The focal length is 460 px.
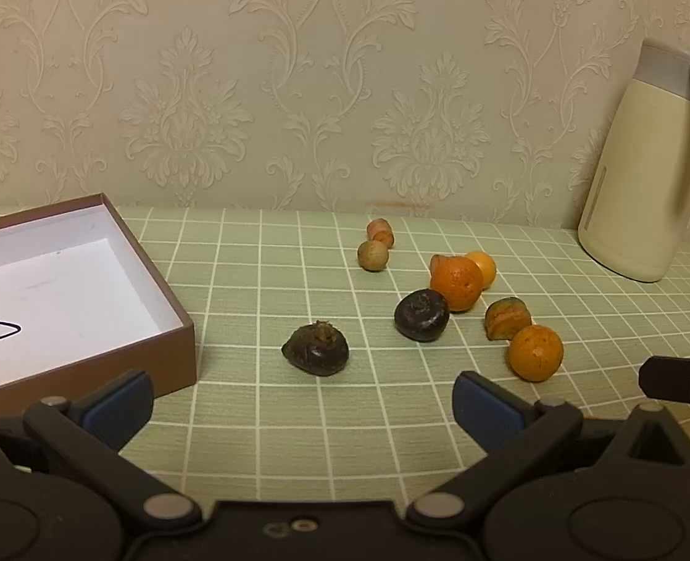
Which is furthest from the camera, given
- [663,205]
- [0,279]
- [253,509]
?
[663,205]

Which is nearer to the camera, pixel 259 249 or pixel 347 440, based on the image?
pixel 347 440

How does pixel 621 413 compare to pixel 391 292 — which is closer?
pixel 621 413

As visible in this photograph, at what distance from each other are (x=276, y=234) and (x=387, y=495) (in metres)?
0.28

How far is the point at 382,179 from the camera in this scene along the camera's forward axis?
1.655 ft

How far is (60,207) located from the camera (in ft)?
1.13

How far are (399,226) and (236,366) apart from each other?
0.26 metres

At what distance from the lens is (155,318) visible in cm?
29.6

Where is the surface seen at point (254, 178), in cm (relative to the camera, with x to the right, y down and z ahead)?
(-9.6, -11.0, 47.9)

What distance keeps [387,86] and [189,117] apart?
208mm

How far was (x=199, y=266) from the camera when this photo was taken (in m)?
0.37

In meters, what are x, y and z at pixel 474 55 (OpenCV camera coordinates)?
(0.143, -0.239, 0.440)

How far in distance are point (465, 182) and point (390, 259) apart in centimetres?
16.8

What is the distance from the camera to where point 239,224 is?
1.447 feet

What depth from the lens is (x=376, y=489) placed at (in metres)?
0.22

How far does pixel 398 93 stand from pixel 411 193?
0.12 meters

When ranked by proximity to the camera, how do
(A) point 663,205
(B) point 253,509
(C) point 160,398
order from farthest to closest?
(A) point 663,205
(C) point 160,398
(B) point 253,509

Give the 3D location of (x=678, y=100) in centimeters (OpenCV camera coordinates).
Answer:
(35.2, -18.0, 35.8)

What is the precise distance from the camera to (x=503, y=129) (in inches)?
19.37

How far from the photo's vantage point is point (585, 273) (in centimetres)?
45.8

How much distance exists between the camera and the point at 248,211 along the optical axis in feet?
1.52

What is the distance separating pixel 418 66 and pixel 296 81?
128 mm
